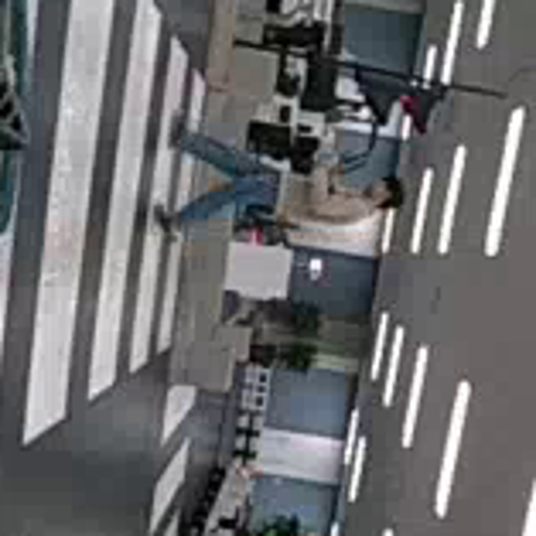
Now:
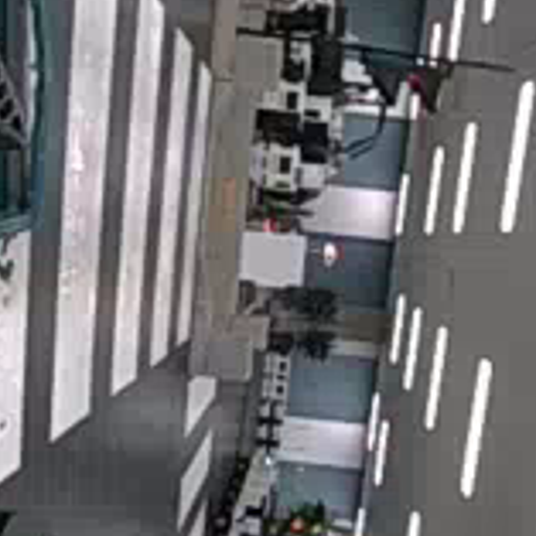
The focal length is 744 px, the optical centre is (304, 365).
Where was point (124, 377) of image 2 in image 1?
[102, 382]
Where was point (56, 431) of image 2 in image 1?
[29, 434]
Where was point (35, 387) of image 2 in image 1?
[10, 389]
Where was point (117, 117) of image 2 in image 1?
[108, 122]
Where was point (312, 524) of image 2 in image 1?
out of view
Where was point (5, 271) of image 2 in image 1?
out of view
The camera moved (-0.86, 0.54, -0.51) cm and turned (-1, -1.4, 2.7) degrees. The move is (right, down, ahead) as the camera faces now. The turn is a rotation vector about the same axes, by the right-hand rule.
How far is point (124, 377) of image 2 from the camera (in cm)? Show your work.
In image 1: (102, 382)
Lens distortion: small
Corrected for the turn = (102, 382) rotated by (1, 1.4, -2.7) degrees = (122, 378)
Disparity in x = 122 - 124 = -2 px, too small to triangulate
Estimated depth ≈ 444.8 cm
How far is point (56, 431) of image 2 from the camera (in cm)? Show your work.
In image 1: (29, 434)
Lens distortion: small
Corrected for the turn = (29, 434) rotated by (1, 1.4, -2.7) degrees = (53, 433)
Disparity in x = 53 - 56 = -3 px, too small to triangulate
Estimated depth ≈ 331.2 cm
